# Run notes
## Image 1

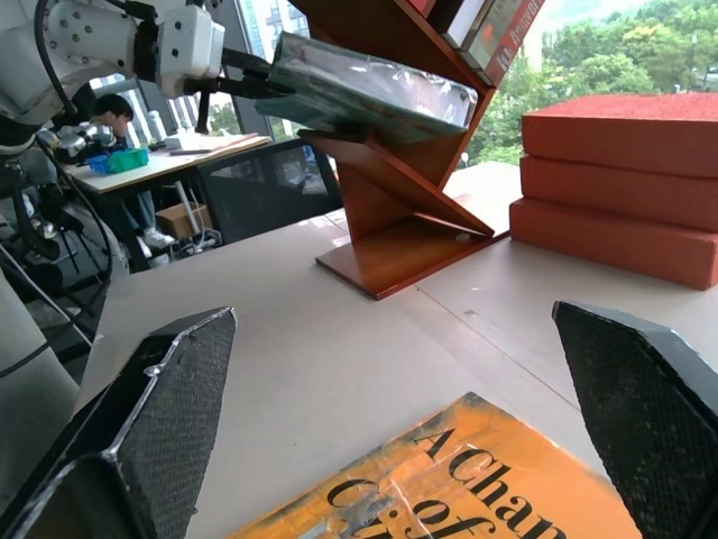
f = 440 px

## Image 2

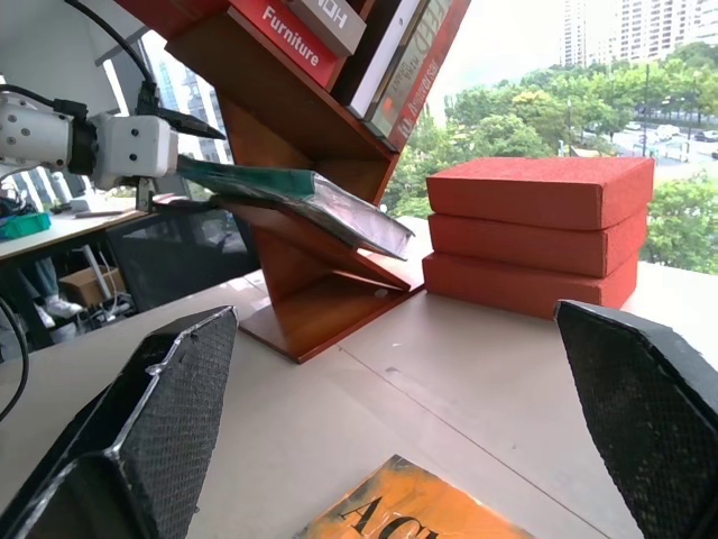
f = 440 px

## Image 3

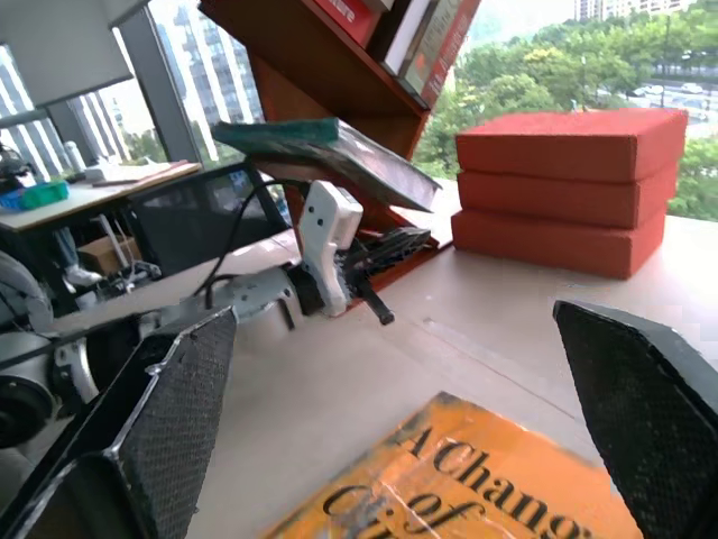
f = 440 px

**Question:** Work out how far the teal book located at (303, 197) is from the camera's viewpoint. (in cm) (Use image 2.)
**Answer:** That's 38.3 cm.

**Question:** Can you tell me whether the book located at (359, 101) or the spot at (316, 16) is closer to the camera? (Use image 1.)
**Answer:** The closer one is the book located at (359, 101).

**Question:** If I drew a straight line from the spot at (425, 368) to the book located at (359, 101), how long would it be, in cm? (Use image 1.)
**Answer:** Estimated: 24.2 cm.

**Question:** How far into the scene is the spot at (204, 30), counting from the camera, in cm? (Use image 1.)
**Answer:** The depth is 37.0 cm.

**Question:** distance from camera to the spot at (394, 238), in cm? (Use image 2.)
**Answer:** Depth: 45.7 cm.

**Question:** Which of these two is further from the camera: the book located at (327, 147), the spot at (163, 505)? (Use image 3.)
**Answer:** The book located at (327, 147) is deeper.

